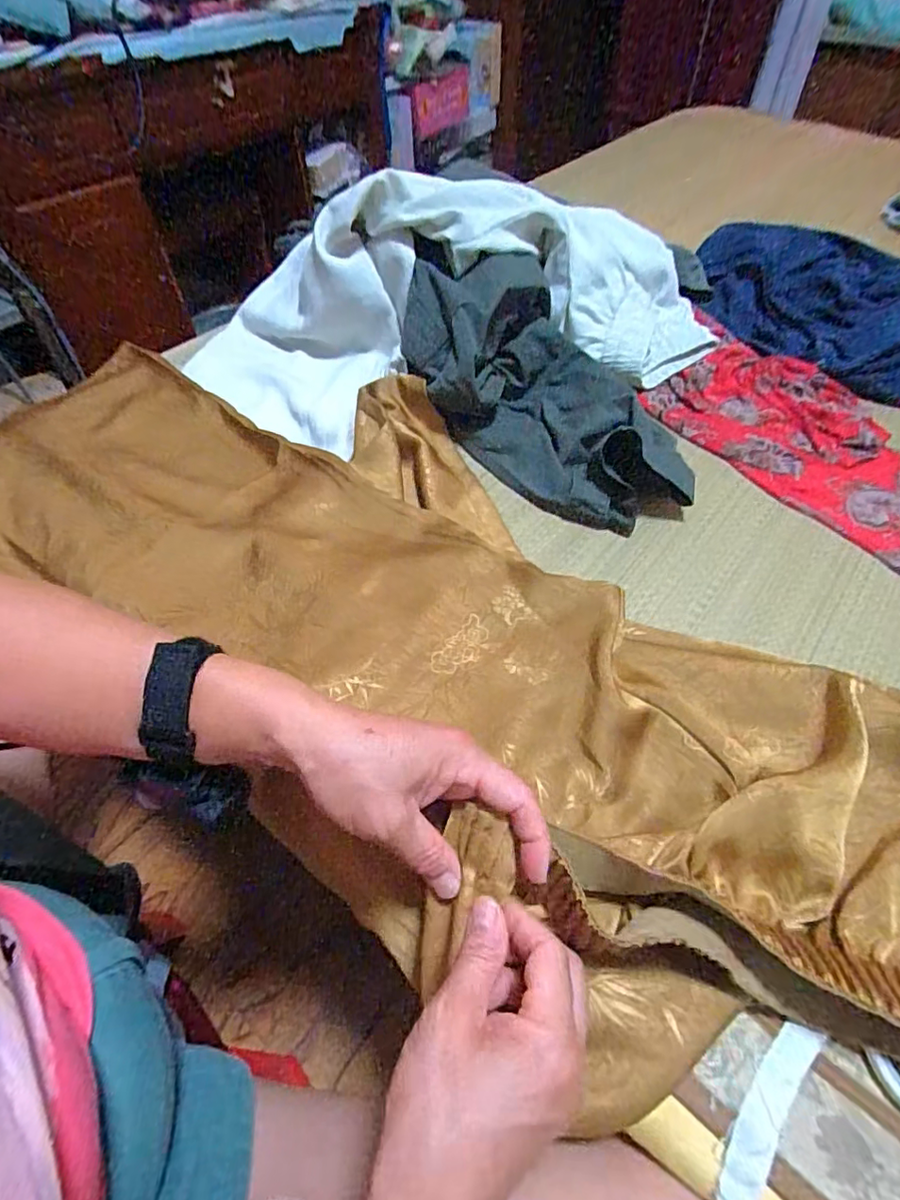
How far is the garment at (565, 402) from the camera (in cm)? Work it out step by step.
Opposite edges: (416, 237), (635, 525)
Physical size ≈ 36.3 cm
Size in the image = sqrt((635 - 416)^2 + (525 - 237)^2) = 362 px
Focal length ≈ 550 px
Distance = focal length * physical size / size in the image = 550 * 36.3 / 362 = 55.2 cm
